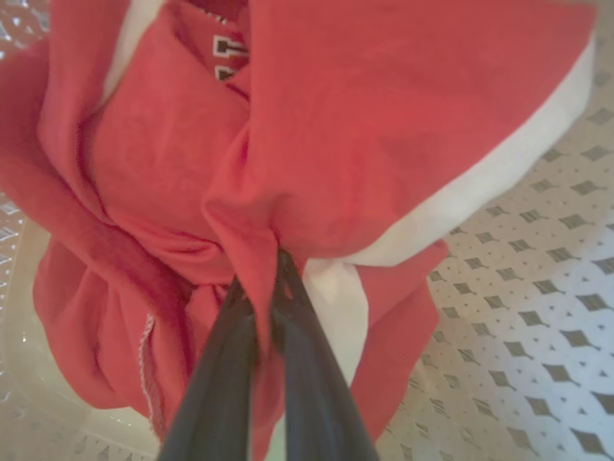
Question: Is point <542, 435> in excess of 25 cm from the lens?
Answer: no

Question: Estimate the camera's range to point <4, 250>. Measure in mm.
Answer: 122 mm

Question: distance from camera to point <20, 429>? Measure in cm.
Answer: 13.9 cm

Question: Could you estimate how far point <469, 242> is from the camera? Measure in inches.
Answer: 5.8 in

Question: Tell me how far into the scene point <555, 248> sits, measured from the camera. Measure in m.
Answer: 0.116 m

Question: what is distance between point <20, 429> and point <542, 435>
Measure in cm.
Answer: 22.1 cm

